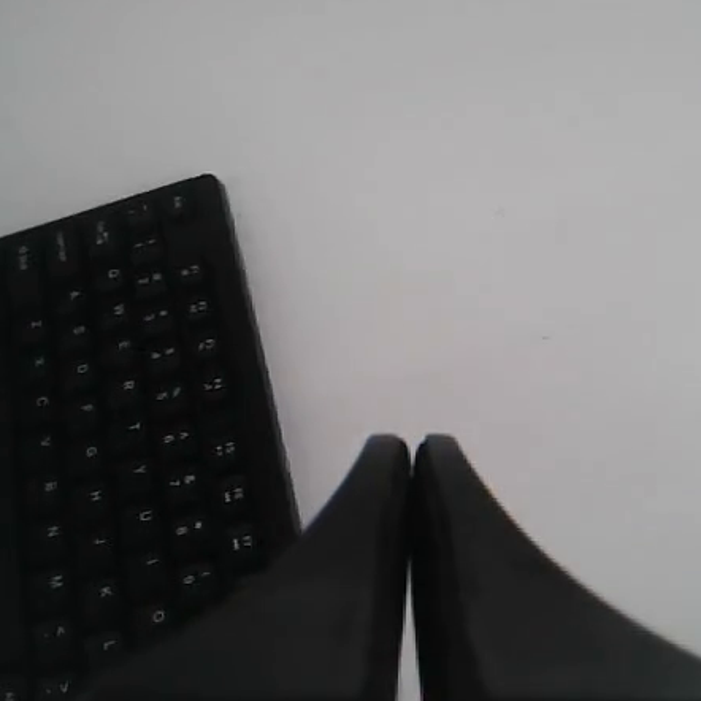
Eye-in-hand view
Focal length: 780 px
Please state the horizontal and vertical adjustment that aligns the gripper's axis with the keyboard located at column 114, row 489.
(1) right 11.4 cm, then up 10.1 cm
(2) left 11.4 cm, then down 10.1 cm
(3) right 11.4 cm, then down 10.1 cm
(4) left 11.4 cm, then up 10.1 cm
(2) left 11.4 cm, then down 10.1 cm
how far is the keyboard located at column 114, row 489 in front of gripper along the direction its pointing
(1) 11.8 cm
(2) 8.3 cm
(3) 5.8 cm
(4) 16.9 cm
(4) 16.9 cm
